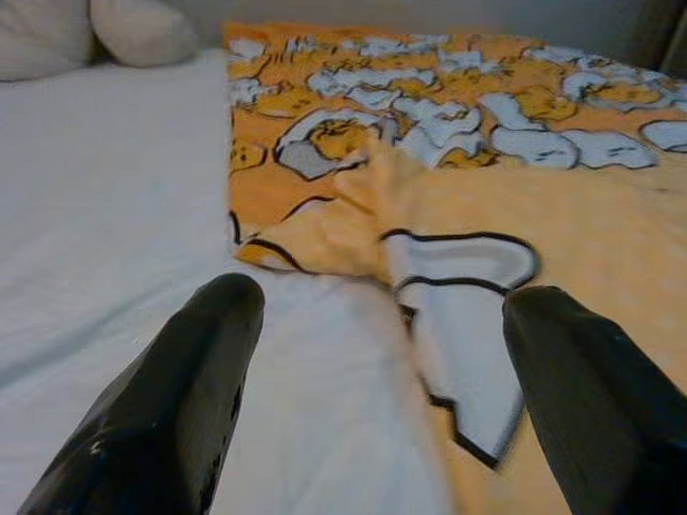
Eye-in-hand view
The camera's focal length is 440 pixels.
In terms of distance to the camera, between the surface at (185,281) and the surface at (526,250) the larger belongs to the surface at (185,281).
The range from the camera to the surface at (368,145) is 392 mm.
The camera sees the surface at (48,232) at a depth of 432 mm.
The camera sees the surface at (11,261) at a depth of 393 mm.
